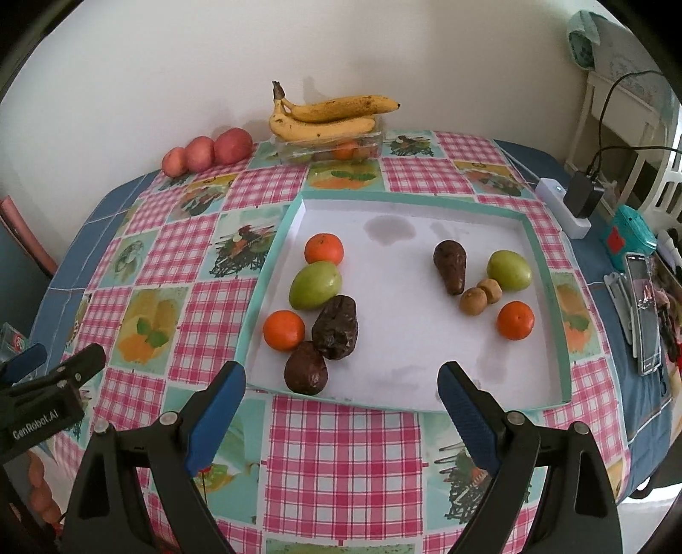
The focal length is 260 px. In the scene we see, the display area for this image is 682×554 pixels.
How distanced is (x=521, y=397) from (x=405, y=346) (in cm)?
12.4

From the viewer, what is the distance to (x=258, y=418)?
0.199 m

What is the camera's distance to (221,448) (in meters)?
0.182

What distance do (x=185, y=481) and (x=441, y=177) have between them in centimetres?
41.7

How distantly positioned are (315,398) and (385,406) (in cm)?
5.4

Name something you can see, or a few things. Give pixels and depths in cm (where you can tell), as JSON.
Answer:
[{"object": "dark pear-shaped avocado", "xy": [451, 266], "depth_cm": 23.1}, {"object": "phone", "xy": [644, 315]}, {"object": "clear box", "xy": [333, 149]}, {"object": "green fruit", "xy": [316, 284], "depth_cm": 22.5}, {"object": "orange", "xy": [515, 320], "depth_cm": 19.2}]

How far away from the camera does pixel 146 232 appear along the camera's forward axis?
0.363m

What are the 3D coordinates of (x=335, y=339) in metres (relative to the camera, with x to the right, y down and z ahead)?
(-0.003, 0.036, 0.201)

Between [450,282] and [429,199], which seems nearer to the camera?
[450,282]

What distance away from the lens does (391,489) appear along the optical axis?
0.156m

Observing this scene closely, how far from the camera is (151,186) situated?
472 mm

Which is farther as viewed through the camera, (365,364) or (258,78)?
(258,78)

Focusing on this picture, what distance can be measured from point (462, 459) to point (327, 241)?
23.1 centimetres

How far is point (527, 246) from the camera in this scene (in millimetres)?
254

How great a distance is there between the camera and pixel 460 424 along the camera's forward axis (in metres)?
0.081

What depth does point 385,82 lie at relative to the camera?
15.10 inches

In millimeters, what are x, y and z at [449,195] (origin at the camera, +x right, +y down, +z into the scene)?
(148, -131, 315)

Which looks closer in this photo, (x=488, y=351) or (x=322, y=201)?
(x=488, y=351)
